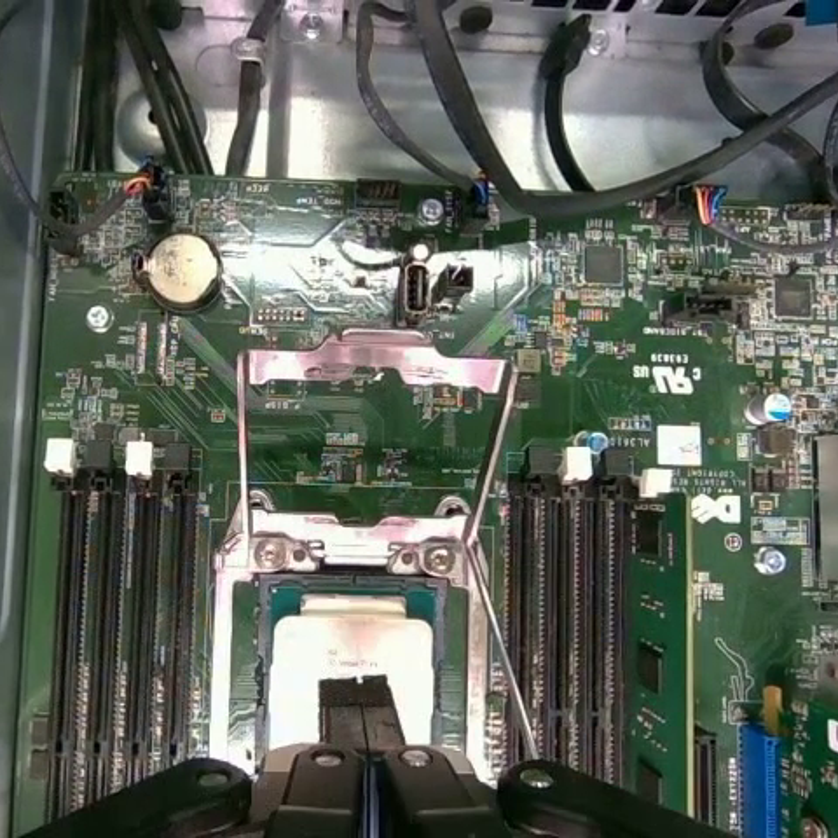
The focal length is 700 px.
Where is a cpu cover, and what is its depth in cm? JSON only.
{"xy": [374, 360], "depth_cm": 14.9}
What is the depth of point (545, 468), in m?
0.181
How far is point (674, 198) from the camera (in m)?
0.198
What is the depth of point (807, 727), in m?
0.174
